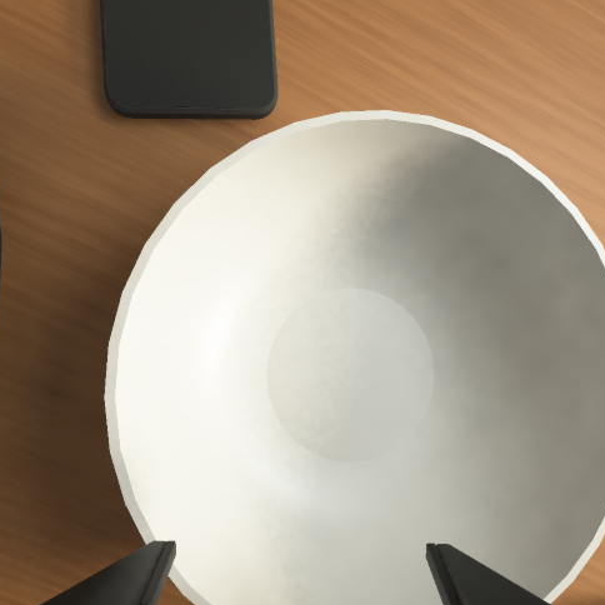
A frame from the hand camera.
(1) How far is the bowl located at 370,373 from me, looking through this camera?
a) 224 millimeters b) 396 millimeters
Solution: a
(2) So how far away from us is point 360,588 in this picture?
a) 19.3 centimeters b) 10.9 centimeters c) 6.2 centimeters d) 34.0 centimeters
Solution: a
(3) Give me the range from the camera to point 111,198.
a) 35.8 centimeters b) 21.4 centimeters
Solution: b
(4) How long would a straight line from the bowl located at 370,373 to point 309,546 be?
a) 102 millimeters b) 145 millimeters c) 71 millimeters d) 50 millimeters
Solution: c
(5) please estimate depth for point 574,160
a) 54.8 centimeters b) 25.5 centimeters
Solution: b
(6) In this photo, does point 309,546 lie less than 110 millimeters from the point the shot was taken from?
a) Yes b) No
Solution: b
